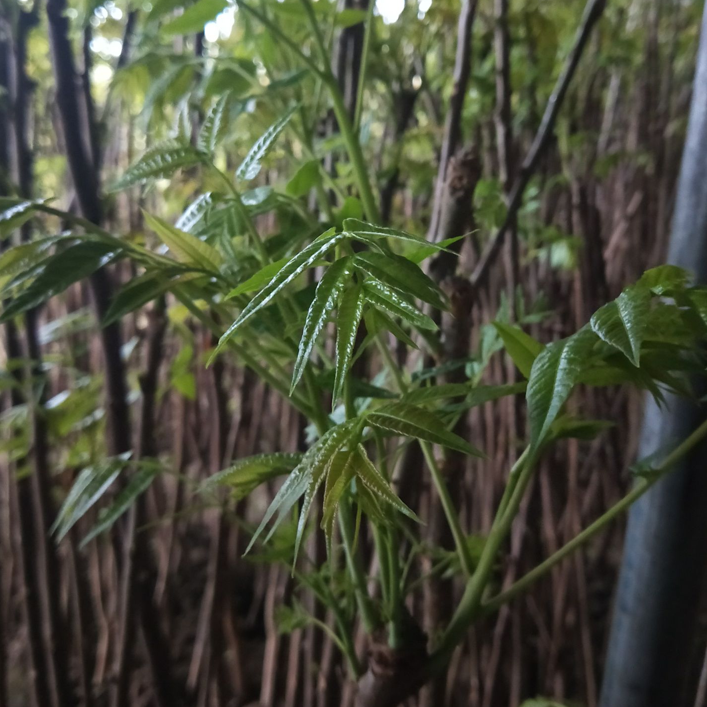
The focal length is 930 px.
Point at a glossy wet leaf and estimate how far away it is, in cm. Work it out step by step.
Location: (320, 313)
Opposite edges: (290, 391), (343, 258)
Size in the image = sqrt((343 - 290)^2 + (391 - 258)^2) = 143 px
Actual size: about 6.2 cm
Distance from the camera = focal length * actual size / size in the image = 930 * 6.2 / 143 = 40.3 cm
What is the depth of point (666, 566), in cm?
65.0
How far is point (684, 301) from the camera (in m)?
0.45
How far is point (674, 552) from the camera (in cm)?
64.7
